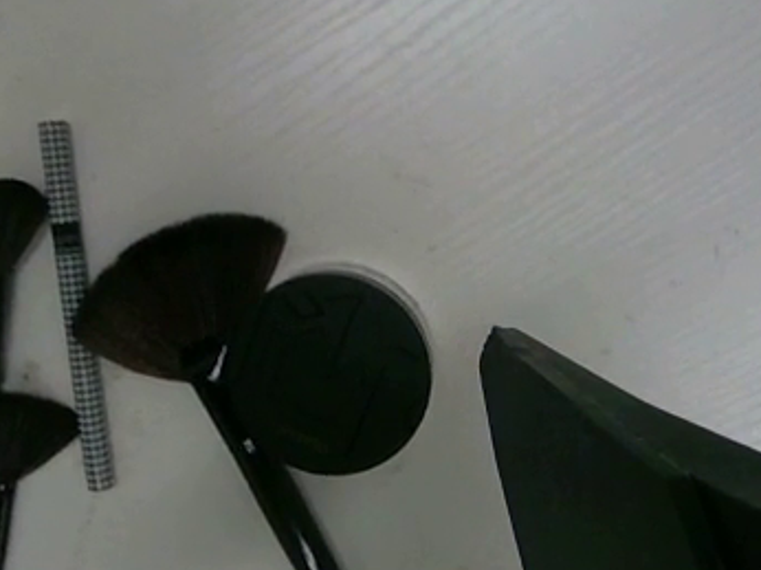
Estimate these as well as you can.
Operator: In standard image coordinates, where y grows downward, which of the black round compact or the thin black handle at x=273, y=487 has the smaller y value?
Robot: The black round compact
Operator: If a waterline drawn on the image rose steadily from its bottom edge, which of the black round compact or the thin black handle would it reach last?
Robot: The black round compact
